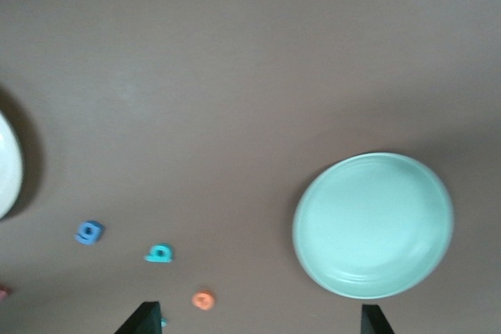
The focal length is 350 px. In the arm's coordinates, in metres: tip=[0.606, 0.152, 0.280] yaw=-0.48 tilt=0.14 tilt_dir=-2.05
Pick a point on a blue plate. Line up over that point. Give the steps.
Blue plate: pixel (372, 225)
Spot straight below the gripper: (276, 177)
Offset right in the image ≈ 0.127 m
Offset up in the image ≈ -0.066 m
Image right, in the arm's axes = (cos(yaw), sin(yaw)) = (cos(-0.48), sin(-0.48)) = (0.887, -0.462)
Image up, in the arm's axes = (-sin(yaw), cos(yaw)) = (0.462, 0.887)
Move = offset right × image right + offset up × image up = 0.127 × (0.887, -0.462) + (-0.066) × (0.462, 0.887) = (0.082, -0.117) m
Target = tip + move = (0.606, 0.152) + (0.082, -0.117) = (0.688, 0.035) m
Length of the move = √(0.082² + (-0.117)²) = 0.143 m
Lined up before moving (within 0.02 m)? 0.143 ≥ 0.02, so no
